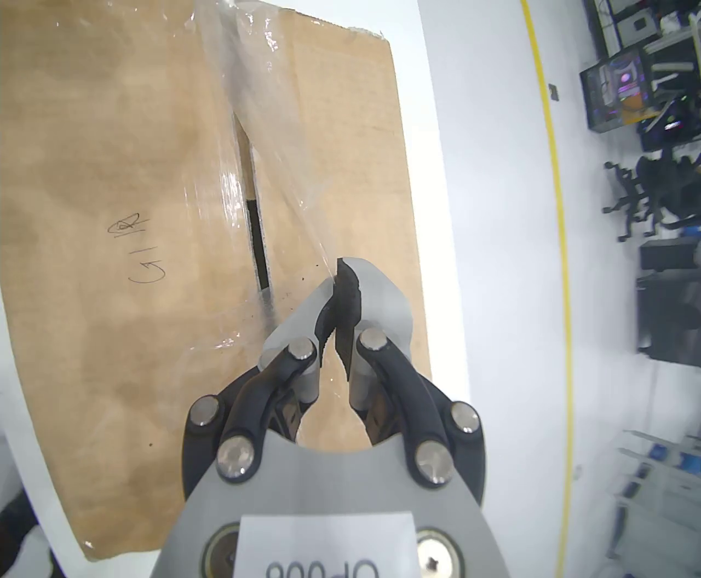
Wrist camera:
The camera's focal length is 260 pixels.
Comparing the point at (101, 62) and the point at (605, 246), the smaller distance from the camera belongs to the point at (101, 62).
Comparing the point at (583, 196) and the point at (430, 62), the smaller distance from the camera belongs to the point at (430, 62).
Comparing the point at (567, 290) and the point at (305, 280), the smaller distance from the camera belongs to the point at (305, 280).
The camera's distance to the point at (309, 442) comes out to 6.6 inches.
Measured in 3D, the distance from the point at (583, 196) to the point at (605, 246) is 21.8 inches.
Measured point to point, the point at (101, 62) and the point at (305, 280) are 6.1 inches apart.
